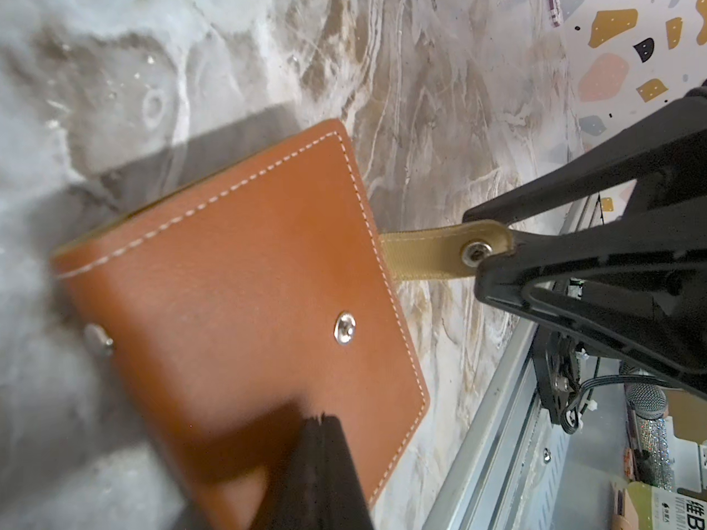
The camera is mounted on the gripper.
Should the hand be moved left or right to match up with the leather cover seen at [220, 283]? left
